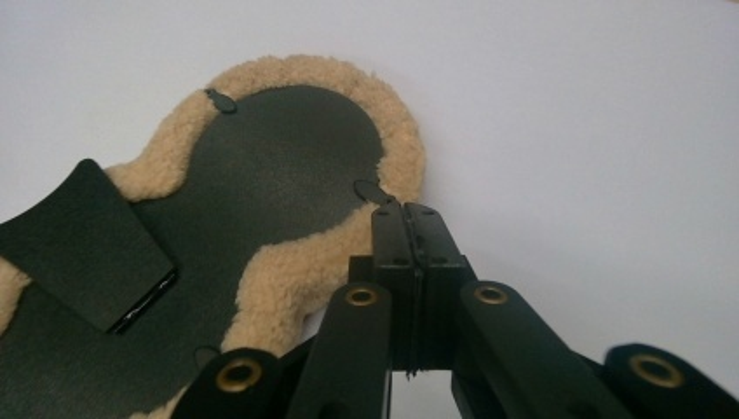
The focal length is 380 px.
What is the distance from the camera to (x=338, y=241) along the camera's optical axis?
0.155 metres

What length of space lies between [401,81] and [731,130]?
0.194 m

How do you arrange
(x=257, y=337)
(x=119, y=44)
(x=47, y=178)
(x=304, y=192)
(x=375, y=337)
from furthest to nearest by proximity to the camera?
(x=119, y=44), (x=47, y=178), (x=304, y=192), (x=257, y=337), (x=375, y=337)

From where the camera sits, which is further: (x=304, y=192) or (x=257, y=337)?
(x=304, y=192)

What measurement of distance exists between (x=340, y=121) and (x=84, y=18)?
0.713 ft

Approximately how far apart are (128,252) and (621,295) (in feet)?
0.723

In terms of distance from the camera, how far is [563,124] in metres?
0.222

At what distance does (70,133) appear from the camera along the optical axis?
219mm

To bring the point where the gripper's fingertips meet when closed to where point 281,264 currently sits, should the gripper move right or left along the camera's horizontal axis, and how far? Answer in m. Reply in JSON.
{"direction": "left", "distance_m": 0.044}

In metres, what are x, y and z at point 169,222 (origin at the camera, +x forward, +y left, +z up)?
(0.163, 0.086, -0.006)

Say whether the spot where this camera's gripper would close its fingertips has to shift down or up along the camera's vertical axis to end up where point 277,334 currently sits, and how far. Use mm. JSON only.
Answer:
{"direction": "down", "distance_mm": 39}

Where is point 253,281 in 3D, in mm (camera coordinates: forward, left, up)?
(148, 45, -28)

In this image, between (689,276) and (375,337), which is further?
(689,276)

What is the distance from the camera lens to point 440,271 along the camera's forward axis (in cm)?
7.7

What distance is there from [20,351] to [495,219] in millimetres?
209

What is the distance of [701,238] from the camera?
19.0cm

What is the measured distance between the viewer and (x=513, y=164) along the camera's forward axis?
8.26 inches

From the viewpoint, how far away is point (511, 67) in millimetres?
242

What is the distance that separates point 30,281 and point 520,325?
0.185 meters

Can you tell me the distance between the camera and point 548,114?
225mm

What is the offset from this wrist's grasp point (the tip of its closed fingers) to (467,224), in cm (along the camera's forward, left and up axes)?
(8.2, -4.2, -0.1)

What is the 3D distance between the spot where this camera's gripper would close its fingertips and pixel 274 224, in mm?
70

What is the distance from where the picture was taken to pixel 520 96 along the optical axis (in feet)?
0.758

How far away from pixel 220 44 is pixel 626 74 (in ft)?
0.866

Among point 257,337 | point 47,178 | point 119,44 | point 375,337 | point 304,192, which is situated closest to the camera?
point 375,337

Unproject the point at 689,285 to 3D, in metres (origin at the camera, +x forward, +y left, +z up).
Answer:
(0.180, -0.153, -0.036)

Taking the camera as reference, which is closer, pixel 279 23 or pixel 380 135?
pixel 380 135
